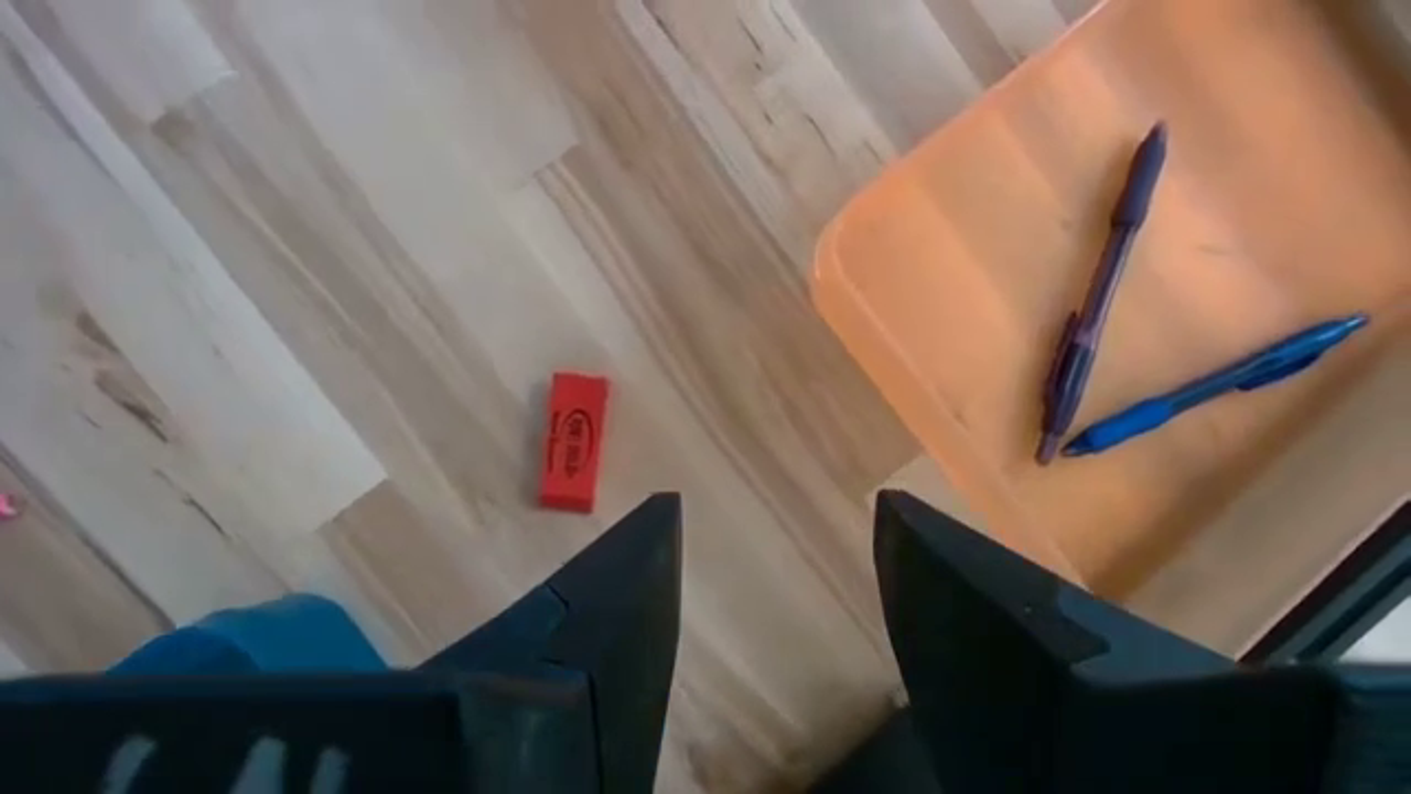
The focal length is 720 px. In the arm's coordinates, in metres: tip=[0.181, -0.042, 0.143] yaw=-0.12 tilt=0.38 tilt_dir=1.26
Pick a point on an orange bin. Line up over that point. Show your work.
Orange bin: at (1235, 133)
Where the gripper would land: (715, 452)
Error right in the image ≈ 0.213 m
Error up in the image ≈ 0.129 m
Image right, in the arm's axes = (cos(yaw), sin(yaw)) = (cos(-0.12), sin(-0.12)) = (0.993, -0.120)
Image up, in the arm's axes = (-sin(yaw), cos(yaw)) = (0.120, 0.993)
Move = error right × image right + error up × image up = 0.213 × (0.993, -0.120) + 0.129 × (0.120, 0.993) = (0.227, 0.103) m
Goal = tip + move = (0.181, -0.042) + (0.227, 0.103) = (0.408, 0.061) m
Length of the move = √(0.227² + 0.103²) = 0.249 m
Lined up to begin with (within 0.02 m)? 0.249 ≥ 0.02, so no
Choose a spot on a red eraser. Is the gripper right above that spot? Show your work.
Red eraser: at (576, 444)
Where the gripper would land: (715, 452)
Error right in the image ≈ -0.050 m
Error up in the image ≈ 0.004 m
Image right, in the arm's axes = (cos(yaw), sin(yaw)) = (cos(-0.12), sin(-0.12)) = (0.993, -0.120)
Image up, in the arm's axes = (-sin(yaw), cos(yaw)) = (0.120, 0.993)
Move = error right × image right + error up × image up = -0.050 × (0.993, -0.120) + 0.004 × (0.120, 0.993) = (-0.049, 0.010) m
Goal = tip + move = (0.181, -0.042) + (-0.049, 0.010) = (0.132, -0.032) m
Length of the move = √((-0.049)² + 0.010²) = 0.050 m
Lined up (within 0.02 m)? 0.050 ≥ 0.02, so no
